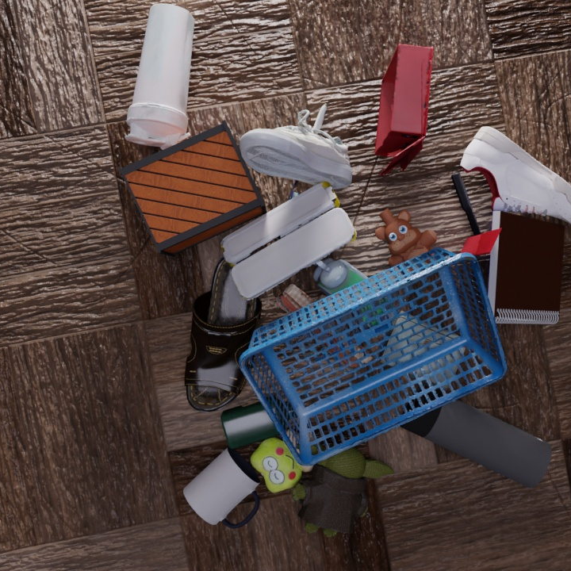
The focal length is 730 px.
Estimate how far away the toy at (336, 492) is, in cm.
119.7
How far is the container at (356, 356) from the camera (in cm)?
110.0
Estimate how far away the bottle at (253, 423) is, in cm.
119.7
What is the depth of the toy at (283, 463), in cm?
120.9
